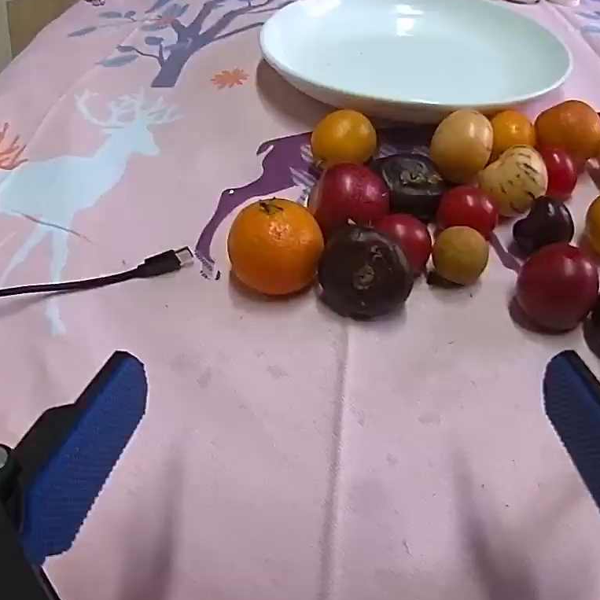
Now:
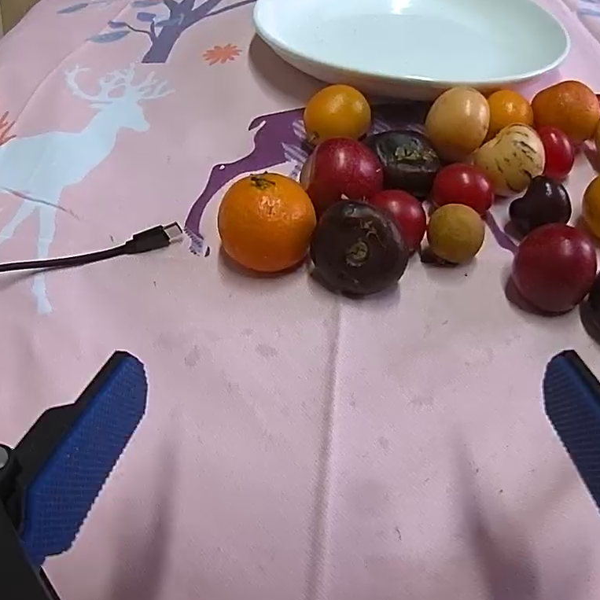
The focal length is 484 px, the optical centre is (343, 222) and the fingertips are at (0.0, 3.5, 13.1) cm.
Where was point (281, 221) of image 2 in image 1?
[290, 246]
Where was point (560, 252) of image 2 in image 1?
[563, 271]
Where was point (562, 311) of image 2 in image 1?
[566, 328]
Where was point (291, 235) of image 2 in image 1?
[299, 259]
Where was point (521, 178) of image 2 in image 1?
[525, 199]
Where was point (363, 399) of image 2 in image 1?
[371, 417]
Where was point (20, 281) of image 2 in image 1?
[34, 304]
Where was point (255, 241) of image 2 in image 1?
[264, 265]
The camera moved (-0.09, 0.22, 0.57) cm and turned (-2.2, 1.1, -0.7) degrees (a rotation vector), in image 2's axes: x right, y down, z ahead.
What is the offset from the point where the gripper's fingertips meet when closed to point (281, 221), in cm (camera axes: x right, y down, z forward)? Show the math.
Match in image 1: (290, 246)
Lens distortion: small
Without the rotation = (290, 246) rotated by (2.2, -1.1, 0.7) degrees = (280, 227)
Shift in y = 227 - 221 = 6 px, too small to triangulate
Depth ≈ 20.4 cm
Right of the camera = (x - centre x) × depth / focal length = (281 - 343) × 20.4 / 484 = -2.6 cm
Down from the camera = (y - centre y) × depth / focal length = (221 - 222) × 20.4 / 484 = 0.0 cm
From the fingertips = (right, down, depth) - fingertips = (-2.6, 0.0, 20.4) - (0.0, 3.5, 13.1) = (-2.6, -3.5, 7.3) cm
Between the fingers? no
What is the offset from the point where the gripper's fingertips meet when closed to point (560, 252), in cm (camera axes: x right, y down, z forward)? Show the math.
Match in image 1: (563, 271)
Lens distortion: too large to triangulate
Depth ≈ 19.0 cm
Right of the camera ≈ 9.2 cm
Down from the camera ≈ 1.3 cm
From the fingertips = (right, down, depth) - fingertips = (9.2, 1.3, 19.0) - (0.0, 3.5, 13.1) = (9.2, -2.2, 5.9) cm
Between the fingers? no
